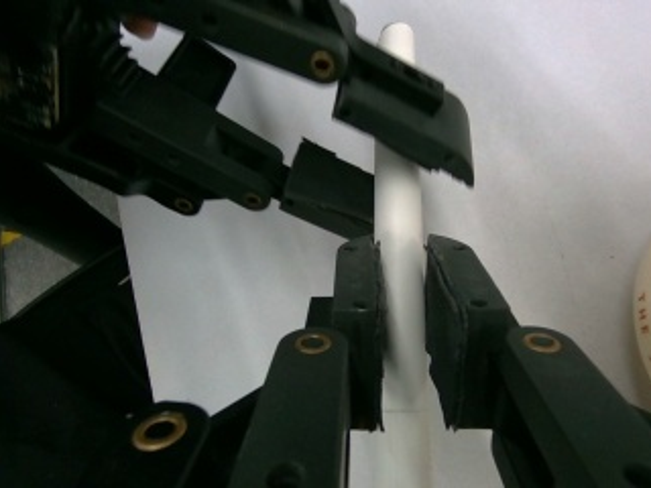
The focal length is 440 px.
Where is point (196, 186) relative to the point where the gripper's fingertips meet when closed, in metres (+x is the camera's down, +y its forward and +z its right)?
(-0.024, 0.024, -0.057)

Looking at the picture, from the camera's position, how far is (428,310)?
89 millimetres

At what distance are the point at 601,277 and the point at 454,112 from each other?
90 millimetres

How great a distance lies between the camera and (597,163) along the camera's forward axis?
154 millimetres

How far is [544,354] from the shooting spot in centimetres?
6.1

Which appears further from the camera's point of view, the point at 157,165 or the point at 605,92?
the point at 605,92

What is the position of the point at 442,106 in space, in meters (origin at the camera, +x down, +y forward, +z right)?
(-0.029, 0.091, 0.025)

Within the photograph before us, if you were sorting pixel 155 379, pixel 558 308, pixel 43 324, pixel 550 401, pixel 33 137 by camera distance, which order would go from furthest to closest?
pixel 43 324, pixel 155 379, pixel 558 308, pixel 33 137, pixel 550 401

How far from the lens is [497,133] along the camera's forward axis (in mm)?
171

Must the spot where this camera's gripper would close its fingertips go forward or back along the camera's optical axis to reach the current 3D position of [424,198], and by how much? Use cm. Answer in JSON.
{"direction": "forward", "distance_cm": 6.2}

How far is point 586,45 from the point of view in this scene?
0.170 metres

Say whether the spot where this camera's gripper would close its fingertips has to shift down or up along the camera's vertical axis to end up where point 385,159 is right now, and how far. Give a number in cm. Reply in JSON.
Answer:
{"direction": "up", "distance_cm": 2.6}

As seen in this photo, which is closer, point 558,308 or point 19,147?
point 19,147

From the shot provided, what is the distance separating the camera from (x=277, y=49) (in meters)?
0.092

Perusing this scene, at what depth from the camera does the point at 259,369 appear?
17.3 centimetres

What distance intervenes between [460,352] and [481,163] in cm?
11.8

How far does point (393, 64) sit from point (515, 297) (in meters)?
0.098

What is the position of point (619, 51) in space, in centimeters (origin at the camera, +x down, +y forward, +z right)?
(-7.6, 16.5, 11.7)

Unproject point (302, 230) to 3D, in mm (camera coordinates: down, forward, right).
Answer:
(-6, 187, -9)

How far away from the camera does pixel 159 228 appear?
21.4 centimetres

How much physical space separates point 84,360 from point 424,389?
0.278 metres

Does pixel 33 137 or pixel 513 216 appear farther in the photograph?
pixel 513 216

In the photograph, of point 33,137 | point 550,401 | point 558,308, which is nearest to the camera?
point 550,401

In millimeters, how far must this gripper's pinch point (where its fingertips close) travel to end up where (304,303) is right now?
72

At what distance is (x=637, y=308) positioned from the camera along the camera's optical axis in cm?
11.9

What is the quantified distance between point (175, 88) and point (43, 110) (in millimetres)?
33

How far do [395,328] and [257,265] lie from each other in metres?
0.110
